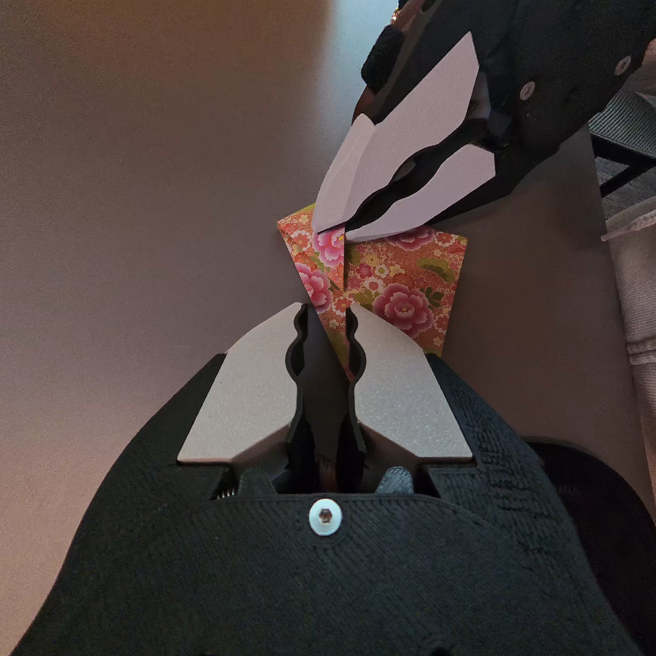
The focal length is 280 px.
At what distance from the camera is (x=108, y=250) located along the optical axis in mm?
140

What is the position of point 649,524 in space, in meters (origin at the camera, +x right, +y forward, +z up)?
(0.154, 0.132, -0.094)

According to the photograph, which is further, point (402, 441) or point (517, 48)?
point (517, 48)

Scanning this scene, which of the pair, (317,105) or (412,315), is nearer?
(412,315)

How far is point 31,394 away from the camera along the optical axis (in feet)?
0.391

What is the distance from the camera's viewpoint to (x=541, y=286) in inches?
7.12

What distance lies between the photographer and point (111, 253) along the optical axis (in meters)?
0.140

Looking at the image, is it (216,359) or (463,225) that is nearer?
(216,359)

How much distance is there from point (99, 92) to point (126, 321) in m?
0.143

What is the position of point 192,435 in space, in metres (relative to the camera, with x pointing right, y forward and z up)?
(-0.033, 0.068, -0.026)

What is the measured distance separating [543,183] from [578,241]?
5.0 centimetres

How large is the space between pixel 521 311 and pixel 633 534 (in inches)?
4.62

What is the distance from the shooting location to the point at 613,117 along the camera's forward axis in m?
0.305

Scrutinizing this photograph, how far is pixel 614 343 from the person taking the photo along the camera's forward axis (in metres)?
0.179

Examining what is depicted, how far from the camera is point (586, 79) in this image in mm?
112

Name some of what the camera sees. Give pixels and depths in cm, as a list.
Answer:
- grey table (142, 213): 14.8 cm
- floral origami paper (401, 284): 16.2 cm

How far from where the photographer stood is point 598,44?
10.4 cm

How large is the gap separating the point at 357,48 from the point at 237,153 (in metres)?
0.136
